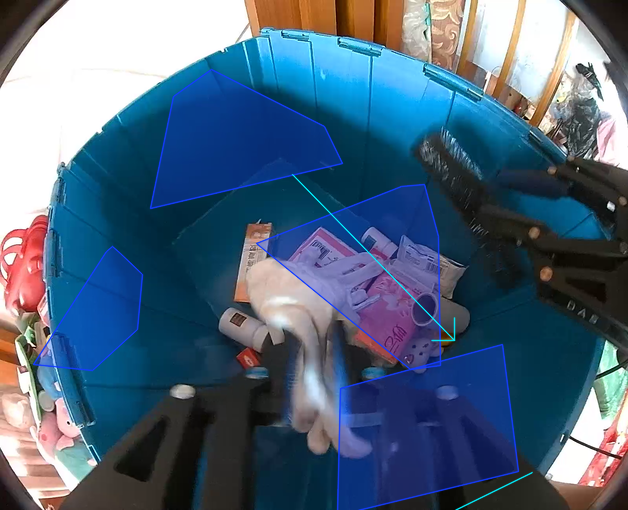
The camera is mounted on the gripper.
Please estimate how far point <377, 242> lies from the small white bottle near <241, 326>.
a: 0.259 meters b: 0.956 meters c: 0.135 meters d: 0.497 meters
a
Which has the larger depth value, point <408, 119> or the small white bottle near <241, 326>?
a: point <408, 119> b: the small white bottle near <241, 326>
b
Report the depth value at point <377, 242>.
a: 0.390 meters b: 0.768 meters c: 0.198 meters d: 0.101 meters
a
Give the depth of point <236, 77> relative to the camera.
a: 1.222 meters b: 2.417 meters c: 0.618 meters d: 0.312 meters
d
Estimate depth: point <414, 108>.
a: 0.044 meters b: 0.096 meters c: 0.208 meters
c
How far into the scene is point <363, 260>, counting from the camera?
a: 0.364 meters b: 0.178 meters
a
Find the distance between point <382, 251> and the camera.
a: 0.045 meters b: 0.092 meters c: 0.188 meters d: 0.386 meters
d
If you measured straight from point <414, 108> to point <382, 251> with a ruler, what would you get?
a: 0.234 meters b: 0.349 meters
a
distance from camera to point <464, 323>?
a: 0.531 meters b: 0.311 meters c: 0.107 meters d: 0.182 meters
b
